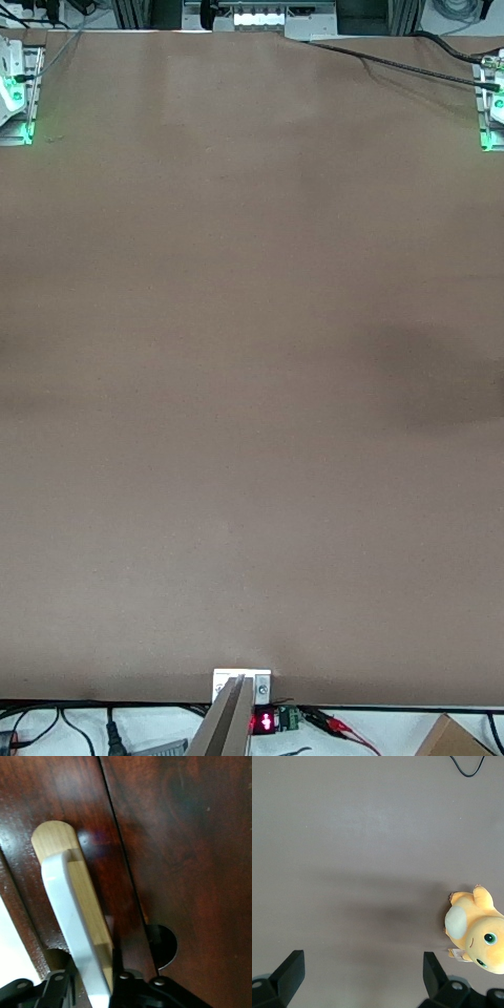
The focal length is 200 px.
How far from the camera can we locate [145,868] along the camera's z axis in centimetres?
14.3

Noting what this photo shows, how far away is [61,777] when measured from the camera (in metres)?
0.124

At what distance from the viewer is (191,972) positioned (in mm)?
171

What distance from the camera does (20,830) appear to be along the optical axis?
13.0cm

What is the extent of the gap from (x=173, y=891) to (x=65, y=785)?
10.2cm

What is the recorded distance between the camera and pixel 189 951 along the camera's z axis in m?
0.165

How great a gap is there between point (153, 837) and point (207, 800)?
0.041m

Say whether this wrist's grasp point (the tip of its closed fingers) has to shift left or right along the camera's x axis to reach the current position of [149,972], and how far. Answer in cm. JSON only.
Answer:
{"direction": "right", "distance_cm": 4.3}

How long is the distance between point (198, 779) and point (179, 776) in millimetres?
12

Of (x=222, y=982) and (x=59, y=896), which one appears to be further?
(x=222, y=982)

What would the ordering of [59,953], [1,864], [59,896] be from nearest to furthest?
[59,896] < [1,864] < [59,953]

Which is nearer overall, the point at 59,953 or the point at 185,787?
the point at 185,787

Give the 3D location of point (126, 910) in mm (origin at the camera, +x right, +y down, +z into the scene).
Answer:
(0, 21, 151)

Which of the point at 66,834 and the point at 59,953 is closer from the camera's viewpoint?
the point at 66,834

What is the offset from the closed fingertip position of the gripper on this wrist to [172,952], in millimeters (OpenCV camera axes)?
(61, 2, 3)

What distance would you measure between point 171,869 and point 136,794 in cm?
5.5

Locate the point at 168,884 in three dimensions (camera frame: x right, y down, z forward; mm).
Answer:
(30, 2, 148)

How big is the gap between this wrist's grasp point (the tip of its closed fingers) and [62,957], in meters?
0.029

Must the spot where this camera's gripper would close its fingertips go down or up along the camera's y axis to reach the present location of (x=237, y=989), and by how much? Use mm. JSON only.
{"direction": "down", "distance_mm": 38}

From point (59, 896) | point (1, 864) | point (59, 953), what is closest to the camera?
point (59, 896)

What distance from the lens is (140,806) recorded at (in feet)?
0.432

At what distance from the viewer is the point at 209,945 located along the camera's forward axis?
16.5 centimetres

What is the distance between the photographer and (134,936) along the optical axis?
0.516ft

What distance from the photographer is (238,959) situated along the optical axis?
17.1 centimetres

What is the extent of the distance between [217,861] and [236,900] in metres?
0.035

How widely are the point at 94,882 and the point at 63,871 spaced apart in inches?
1.40

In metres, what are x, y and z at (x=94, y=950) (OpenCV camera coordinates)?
(-0.020, 0.042, 0.123)
